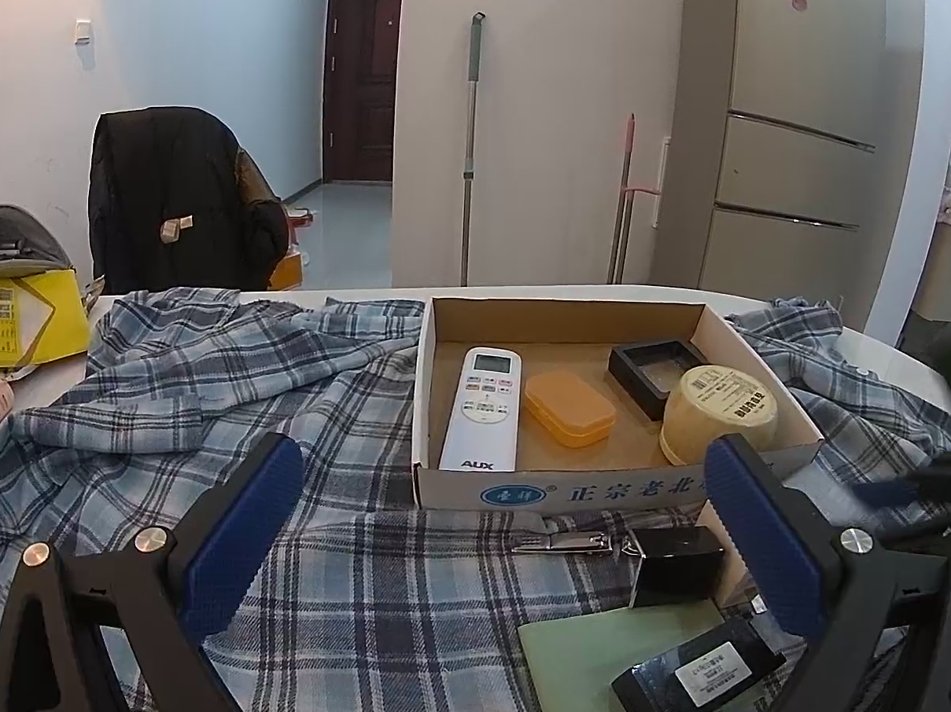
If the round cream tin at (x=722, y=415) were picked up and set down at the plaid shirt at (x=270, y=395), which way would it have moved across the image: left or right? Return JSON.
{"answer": "left"}
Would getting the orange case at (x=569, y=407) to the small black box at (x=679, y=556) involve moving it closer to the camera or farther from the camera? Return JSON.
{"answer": "closer"}
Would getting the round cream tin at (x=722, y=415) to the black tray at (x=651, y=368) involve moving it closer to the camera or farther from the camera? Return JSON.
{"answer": "farther"}
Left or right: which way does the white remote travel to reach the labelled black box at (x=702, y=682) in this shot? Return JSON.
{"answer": "right"}
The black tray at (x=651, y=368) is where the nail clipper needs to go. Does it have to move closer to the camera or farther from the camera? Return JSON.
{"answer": "farther"}
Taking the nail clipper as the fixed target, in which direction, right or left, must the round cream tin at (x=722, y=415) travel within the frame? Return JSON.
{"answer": "left"}
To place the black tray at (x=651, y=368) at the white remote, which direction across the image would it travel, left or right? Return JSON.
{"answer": "left"}
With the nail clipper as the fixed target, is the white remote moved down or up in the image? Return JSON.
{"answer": "down"}
